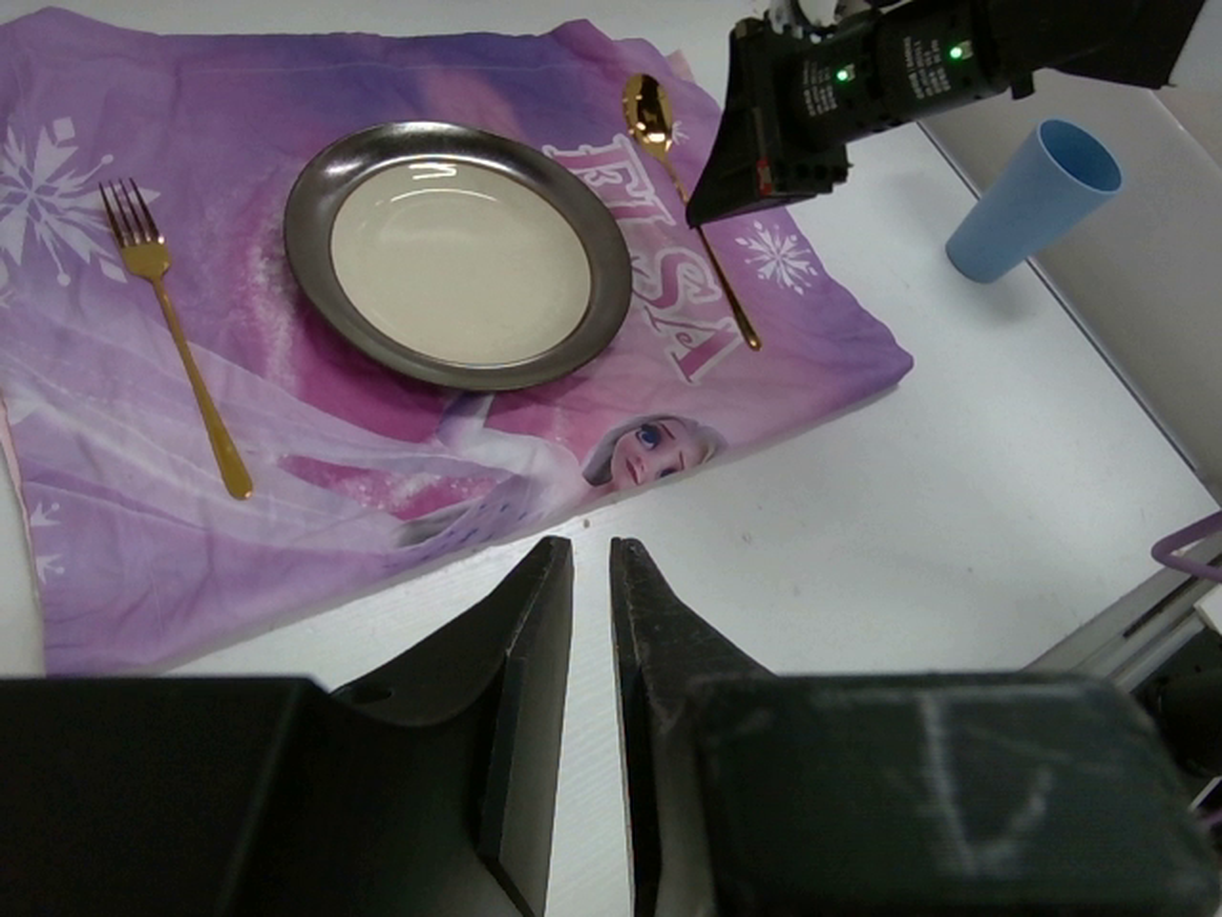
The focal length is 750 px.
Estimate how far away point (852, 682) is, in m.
0.034
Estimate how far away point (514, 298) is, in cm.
49.9
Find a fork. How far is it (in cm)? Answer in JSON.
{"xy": [138, 237], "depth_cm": 43.1}
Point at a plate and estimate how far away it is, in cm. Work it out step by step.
Pixel: (455, 253)
Edges: (286, 205), (626, 307)
Size in the image = sqrt((626 - 286)^2 + (307 - 205)^2) = 355 px
Physical size: about 22.1 cm
Depth = focal length * physical size / size in the image = 750 * 22.1 / 355 = 46.7 cm
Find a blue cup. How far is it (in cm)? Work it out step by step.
Pixel: (1062, 172)
Edges: (999, 175), (1060, 236)
Size in the image = sqrt((1060 - 999)^2 + (236 - 175)^2) = 86 px
Physical size: about 7.3 cm
Depth = focal length * physical size / size in the image = 750 * 7.3 / 86 = 63.7 cm
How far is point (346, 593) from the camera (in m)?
0.382
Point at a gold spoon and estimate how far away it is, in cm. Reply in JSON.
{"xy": [646, 106], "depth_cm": 51.6}
